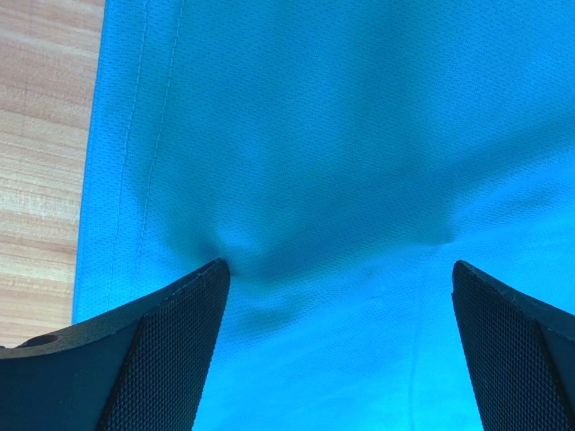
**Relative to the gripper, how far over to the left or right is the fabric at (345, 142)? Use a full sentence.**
Seen from the wrist camera, the fabric at (345, 142) is offset from the fingertips by 0.2 centimeters to the right.

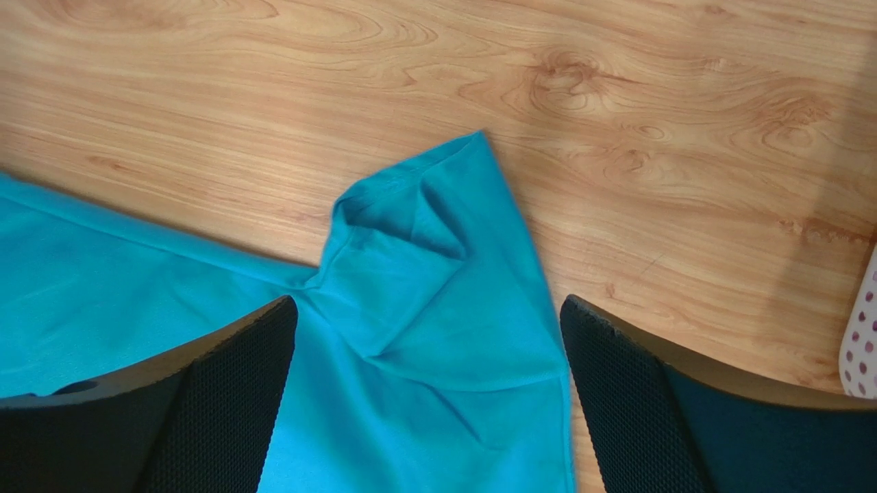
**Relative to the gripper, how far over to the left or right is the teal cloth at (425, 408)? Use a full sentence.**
Seen from the wrist camera, the teal cloth at (425, 408) is offset from the fingertips by 0.5 centimeters to the left.

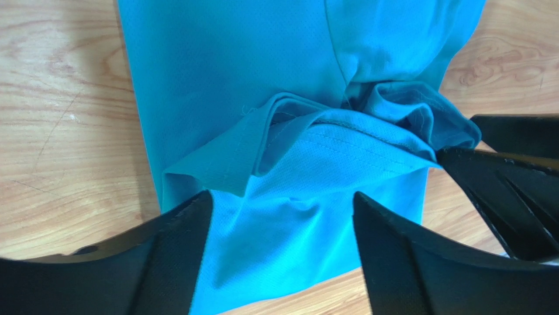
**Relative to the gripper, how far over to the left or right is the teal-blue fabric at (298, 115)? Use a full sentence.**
Seen from the wrist camera, the teal-blue fabric at (298, 115) is offset from the fingertips by 0.9 centimeters to the right.

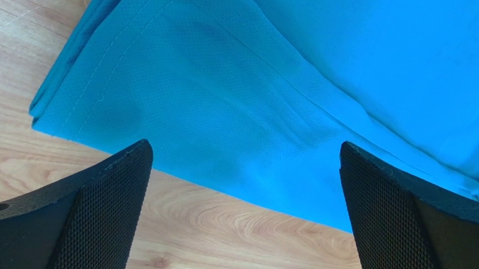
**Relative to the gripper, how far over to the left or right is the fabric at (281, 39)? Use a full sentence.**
Seen from the wrist camera, the fabric at (281, 39) is offset from the fingertips by 1.9 centimeters to the right.

